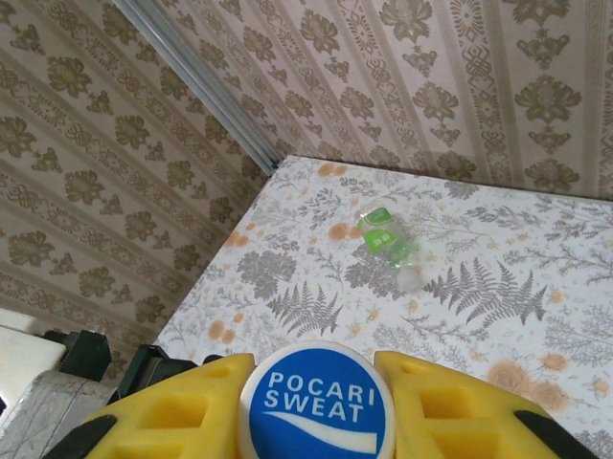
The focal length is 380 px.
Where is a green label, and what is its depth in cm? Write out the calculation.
Position in the image: (377, 238)
Edge pixels: (367, 245), (390, 231)
Span in pixels = sqrt((390 - 367)^2 + (245 - 231)^2) = 27 px
True span: about 4.1 cm
Depth = focal length * true span / span in pixels = 380 * 4.1 / 27 = 57.7 cm
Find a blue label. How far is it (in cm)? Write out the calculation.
Position in the image: (316, 406)
Edge pixels: (251, 404), (382, 404)
Span in pixels = 382 - 251 = 131 px
True span: about 2.4 cm
Depth = focal length * true span / span in pixels = 380 * 2.4 / 131 = 7.0 cm
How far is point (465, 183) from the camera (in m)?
0.624
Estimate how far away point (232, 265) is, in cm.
80.7
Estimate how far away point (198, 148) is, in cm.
84.5
